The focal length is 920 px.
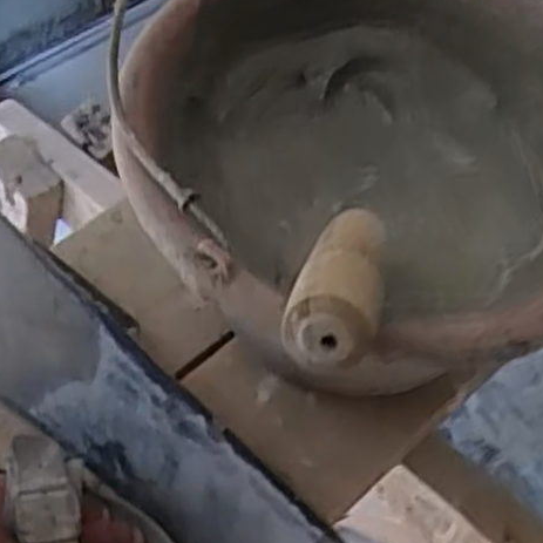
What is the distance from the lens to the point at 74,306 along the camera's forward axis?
1.538ft

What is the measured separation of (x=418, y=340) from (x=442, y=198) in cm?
14.5

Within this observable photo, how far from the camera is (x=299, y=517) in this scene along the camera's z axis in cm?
43.9

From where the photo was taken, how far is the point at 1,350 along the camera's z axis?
0.52 m

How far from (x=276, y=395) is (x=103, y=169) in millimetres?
274

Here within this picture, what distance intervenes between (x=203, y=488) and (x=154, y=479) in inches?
1.21

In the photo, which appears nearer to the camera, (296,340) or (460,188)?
(296,340)

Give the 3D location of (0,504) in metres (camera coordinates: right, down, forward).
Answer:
(-0.133, 0.114, 0.443)

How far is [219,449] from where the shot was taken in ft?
1.47

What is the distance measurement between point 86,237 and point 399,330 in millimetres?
267

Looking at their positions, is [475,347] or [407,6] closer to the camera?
[475,347]

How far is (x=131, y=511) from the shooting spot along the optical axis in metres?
0.47

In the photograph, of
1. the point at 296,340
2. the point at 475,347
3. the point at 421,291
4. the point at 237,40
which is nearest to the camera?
the point at 296,340

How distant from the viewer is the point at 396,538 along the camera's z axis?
0.90m

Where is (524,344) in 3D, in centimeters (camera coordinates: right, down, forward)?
(10.4, 3.0, 38.4)

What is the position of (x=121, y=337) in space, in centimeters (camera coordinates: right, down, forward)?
(-7.6, 3.3, 46.2)

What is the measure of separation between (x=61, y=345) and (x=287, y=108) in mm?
182

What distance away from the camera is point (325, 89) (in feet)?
1.73

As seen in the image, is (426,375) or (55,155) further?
(55,155)

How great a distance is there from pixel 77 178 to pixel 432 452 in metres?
0.33

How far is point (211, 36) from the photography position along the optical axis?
0.49m

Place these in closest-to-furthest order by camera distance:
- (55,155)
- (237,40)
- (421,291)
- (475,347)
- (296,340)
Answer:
(296,340) < (475,347) < (421,291) < (237,40) < (55,155)

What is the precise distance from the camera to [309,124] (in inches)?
20.69
